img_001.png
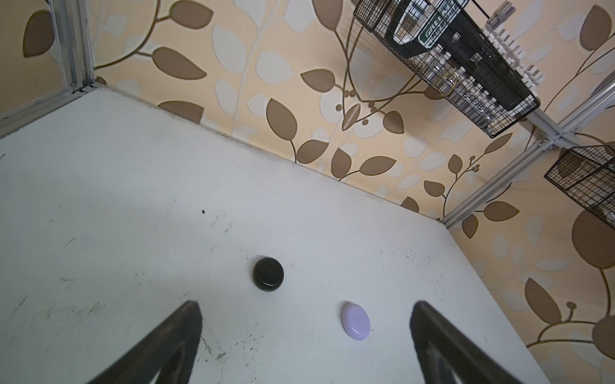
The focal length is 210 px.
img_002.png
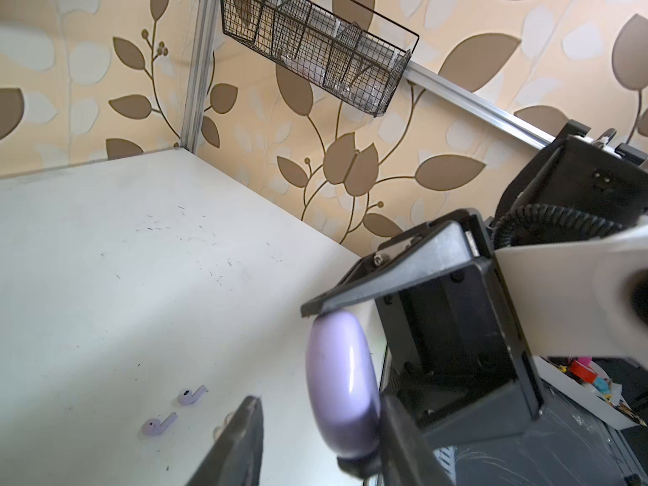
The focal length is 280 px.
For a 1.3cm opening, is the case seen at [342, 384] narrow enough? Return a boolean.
False
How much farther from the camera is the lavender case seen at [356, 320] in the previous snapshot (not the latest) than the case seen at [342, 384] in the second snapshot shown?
25.4cm
